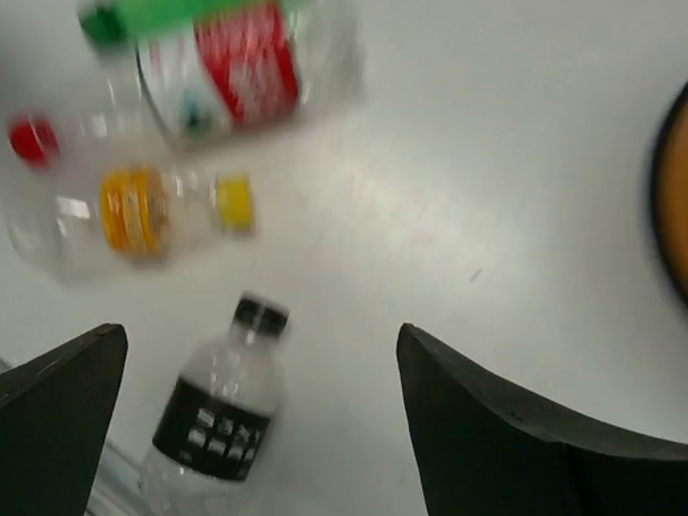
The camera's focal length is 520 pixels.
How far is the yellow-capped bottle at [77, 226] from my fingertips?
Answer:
Approximately 26.9 cm.
